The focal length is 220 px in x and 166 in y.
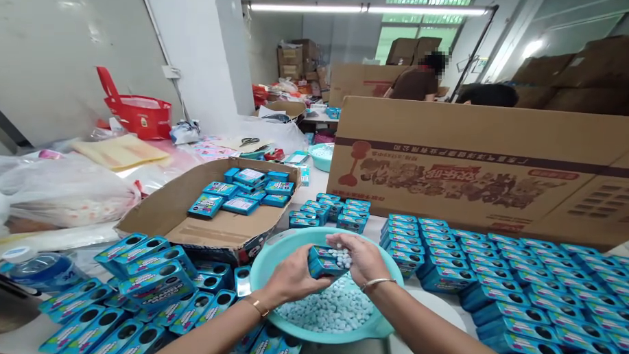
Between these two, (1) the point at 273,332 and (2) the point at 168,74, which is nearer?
(1) the point at 273,332

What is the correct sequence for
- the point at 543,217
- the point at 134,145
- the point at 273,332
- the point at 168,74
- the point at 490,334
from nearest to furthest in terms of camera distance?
the point at 273,332
the point at 490,334
the point at 543,217
the point at 134,145
the point at 168,74

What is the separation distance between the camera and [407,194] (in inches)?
28.52

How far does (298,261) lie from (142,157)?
3.114ft

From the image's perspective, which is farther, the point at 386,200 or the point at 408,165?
the point at 386,200

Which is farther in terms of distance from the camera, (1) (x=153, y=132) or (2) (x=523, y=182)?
(1) (x=153, y=132)

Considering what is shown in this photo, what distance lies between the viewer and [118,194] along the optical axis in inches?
27.37

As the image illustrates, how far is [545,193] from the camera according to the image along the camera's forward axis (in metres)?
0.627

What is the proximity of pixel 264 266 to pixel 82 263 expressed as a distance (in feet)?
1.616

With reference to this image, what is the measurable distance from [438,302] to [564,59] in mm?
4104

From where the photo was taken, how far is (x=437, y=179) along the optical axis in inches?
26.33

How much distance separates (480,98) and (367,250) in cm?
126.2

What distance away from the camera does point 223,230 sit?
68.0 cm

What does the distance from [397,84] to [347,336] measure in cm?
247.0

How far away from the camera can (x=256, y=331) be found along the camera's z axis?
1.055 feet

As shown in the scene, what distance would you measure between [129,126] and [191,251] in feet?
3.183

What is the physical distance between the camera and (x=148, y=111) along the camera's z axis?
988 mm

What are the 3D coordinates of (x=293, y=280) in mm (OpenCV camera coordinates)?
(-34, 233, 340)

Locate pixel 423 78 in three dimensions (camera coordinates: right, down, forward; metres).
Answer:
(0.988, -1.172, 2.117)

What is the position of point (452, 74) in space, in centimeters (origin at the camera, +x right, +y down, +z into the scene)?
(366.3, -352.6, 620.7)

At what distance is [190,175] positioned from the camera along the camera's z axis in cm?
75.6

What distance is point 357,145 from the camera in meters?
0.661

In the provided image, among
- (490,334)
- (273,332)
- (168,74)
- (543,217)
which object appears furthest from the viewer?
(168,74)
